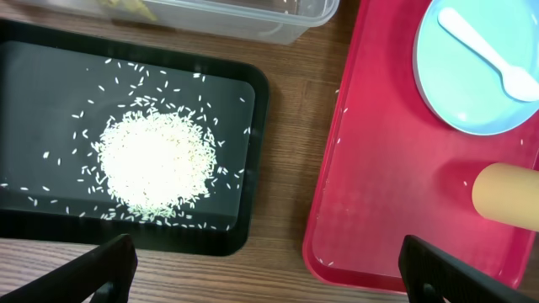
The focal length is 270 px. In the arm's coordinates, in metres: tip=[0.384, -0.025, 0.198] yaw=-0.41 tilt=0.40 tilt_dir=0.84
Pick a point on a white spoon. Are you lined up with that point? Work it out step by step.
White spoon: pixel (520, 85)
Spot straight below the gripper: (244, 168)
Error right in the image ≈ 0.331 m
Error up in the image ≈ 0.097 m
Image right, in the arm's axes = (cos(yaw), sin(yaw)) = (cos(-0.41), sin(-0.41)) = (0.917, -0.399)
Image up, in the arm's axes = (-sin(yaw), cos(yaw)) = (0.399, 0.917)
Move = error right × image right + error up × image up = 0.331 × (0.917, -0.399) + 0.097 × (0.399, 0.917) = (0.342, -0.043) m
Target = tip + move = (0.384, -0.025) + (0.342, -0.043) = (0.726, -0.068) m
Distance to move = √(0.342² + (-0.043)²) = 0.345 m
Lined up (within 0.02 m)? 0.345 ≥ 0.02, so no
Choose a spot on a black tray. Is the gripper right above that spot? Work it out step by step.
Black tray: pixel (55, 70)
Spot straight below the gripper: (244, 168)
Error right in the image ≈ -0.182 m
Error up in the image ≈ 0.098 m
Image right, in the arm's axes = (cos(yaw), sin(yaw)) = (cos(-0.41), sin(-0.41)) = (0.917, -0.399)
Image up, in the arm's axes = (-sin(yaw), cos(yaw)) = (0.399, 0.917)
Move = error right × image right + error up × image up = -0.182 × (0.917, -0.399) + 0.098 × (0.399, 0.917) = (-0.128, 0.162) m
Target = tip + move = (0.384, -0.025) + (-0.128, 0.162) = (0.256, 0.137) m
Distance to move = √((-0.128)² + 0.162²) = 0.206 m
Lined up (within 0.02 m)? 0.206 ≥ 0.02, so no
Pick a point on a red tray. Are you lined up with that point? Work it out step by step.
Red tray: pixel (402, 164)
Spot straight below the gripper: (244, 168)
Error right in the image ≈ 0.189 m
Error up in the image ≈ 0.001 m
Image right, in the arm's axes = (cos(yaw), sin(yaw)) = (cos(-0.41), sin(-0.41)) = (0.917, -0.399)
Image up, in the arm's axes = (-sin(yaw), cos(yaw)) = (0.399, 0.917)
Move = error right × image right + error up × image up = 0.189 × (0.917, -0.399) + 0.001 × (0.399, 0.917) = (0.174, -0.074) m
Target = tip + move = (0.384, -0.025) + (0.174, -0.074) = (0.558, -0.099) m
Distance to move = √(0.174² + (-0.074)²) = 0.189 m
Lined up (within 0.02 m)? 0.189 ≥ 0.02, so no
